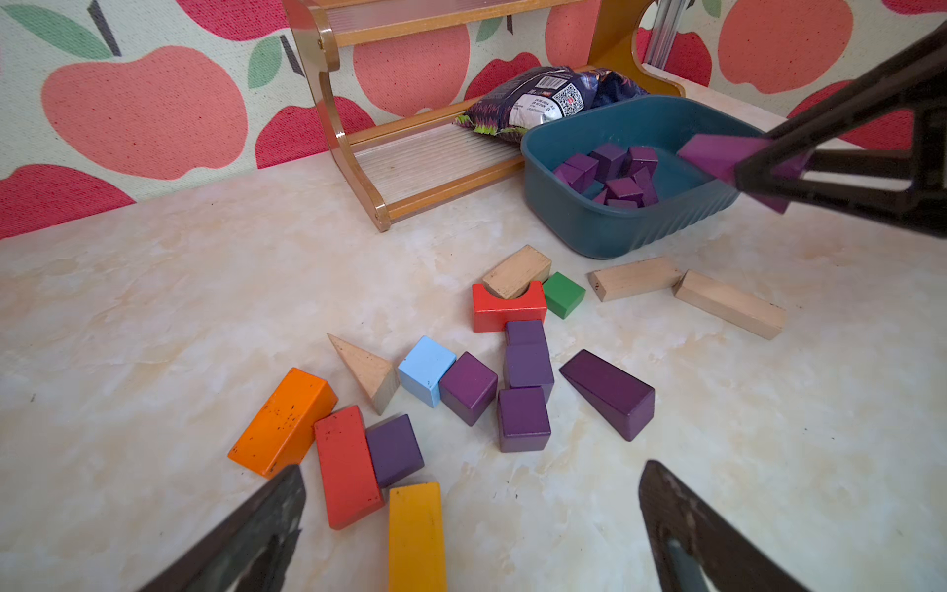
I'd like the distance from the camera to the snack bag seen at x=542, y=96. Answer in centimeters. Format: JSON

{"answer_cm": 39.5}

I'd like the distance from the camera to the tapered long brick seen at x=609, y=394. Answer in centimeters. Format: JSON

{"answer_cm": 22.7}

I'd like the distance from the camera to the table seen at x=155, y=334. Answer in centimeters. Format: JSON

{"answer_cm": 28.4}

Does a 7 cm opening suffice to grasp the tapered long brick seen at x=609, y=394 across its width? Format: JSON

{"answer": true}

